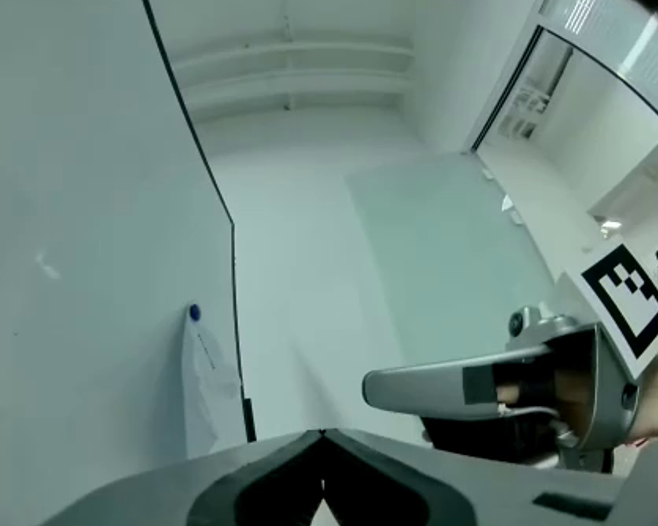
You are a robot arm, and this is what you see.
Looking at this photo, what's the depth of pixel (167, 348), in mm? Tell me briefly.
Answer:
Relative to the camera, pixel (167, 348) sits at a depth of 265 mm.
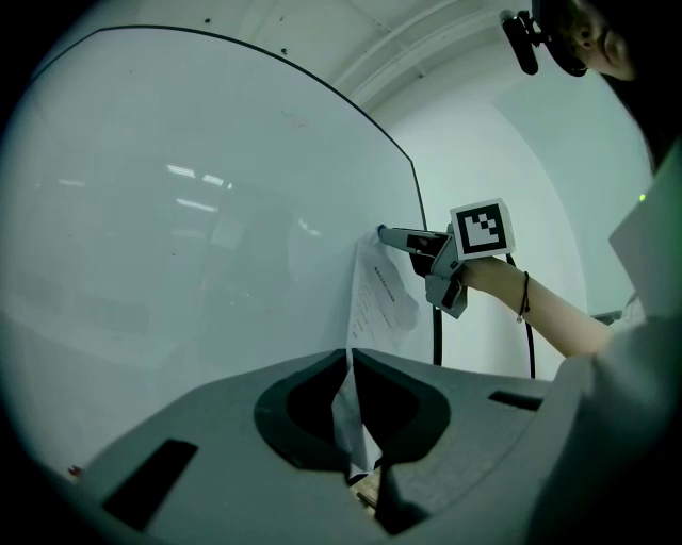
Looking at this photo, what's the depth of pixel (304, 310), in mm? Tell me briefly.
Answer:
Relative to the camera, pixel (304, 310) sits at a depth of 177 mm.
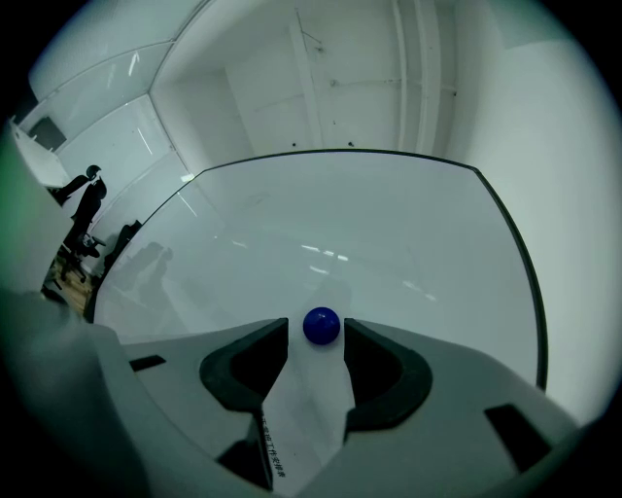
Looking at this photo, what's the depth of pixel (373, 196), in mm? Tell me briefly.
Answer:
Relative to the camera, pixel (373, 196) sits at a depth of 207 mm.
